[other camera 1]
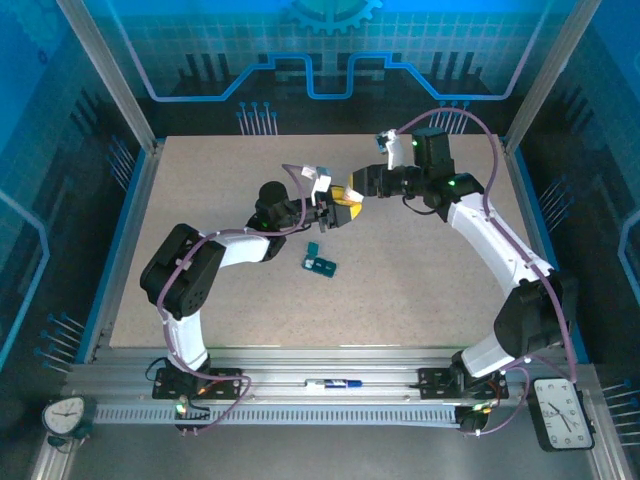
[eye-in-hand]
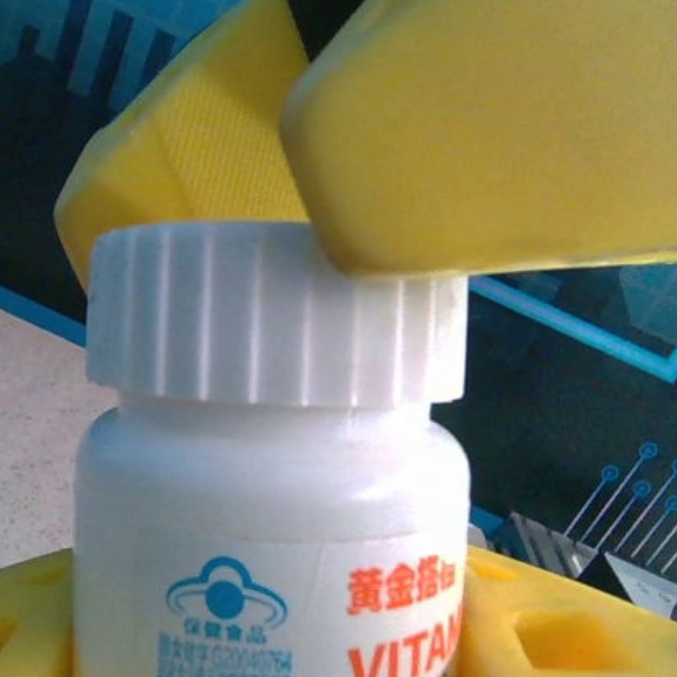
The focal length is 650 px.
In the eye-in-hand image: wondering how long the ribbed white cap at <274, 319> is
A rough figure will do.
0.04 m

